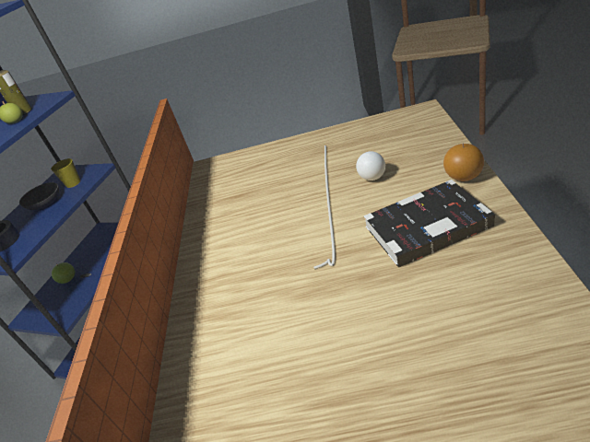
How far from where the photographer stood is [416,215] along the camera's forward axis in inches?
36.65

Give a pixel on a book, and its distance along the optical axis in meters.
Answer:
(428, 222), 0.909 meters

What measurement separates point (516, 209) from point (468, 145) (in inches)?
6.56

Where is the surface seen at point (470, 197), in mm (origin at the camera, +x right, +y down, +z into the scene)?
(346, -46, 935)

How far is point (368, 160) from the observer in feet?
3.488

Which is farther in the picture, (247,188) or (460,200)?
(247,188)

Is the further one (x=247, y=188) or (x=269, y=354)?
(x=247, y=188)

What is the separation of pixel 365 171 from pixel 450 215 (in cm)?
23.5

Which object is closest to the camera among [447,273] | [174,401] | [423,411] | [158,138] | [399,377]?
[423,411]

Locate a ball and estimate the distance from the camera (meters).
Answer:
(371, 166), 1.061 meters

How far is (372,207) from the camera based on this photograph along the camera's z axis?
40.51 inches

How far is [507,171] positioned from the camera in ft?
7.010

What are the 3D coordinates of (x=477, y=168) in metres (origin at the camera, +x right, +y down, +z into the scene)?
(0.379, -0.108, 0.983)

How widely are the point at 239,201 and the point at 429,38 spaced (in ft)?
5.430

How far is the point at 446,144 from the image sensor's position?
1.150 metres

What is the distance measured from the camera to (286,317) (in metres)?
0.849

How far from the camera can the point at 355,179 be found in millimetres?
1127

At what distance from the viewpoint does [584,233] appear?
5.772 feet

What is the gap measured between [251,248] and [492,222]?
0.487 m
